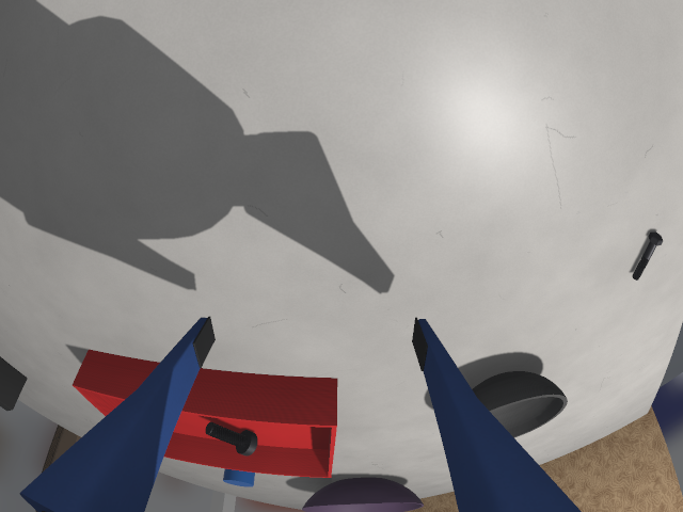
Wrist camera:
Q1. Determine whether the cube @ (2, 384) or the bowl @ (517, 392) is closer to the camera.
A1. bowl

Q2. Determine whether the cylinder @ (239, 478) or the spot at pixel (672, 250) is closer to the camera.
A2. spot at pixel (672, 250)

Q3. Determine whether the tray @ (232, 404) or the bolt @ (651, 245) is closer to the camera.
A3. bolt

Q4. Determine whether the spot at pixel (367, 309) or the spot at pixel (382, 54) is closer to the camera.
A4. spot at pixel (382, 54)

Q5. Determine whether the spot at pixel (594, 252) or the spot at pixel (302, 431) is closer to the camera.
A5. spot at pixel (594, 252)

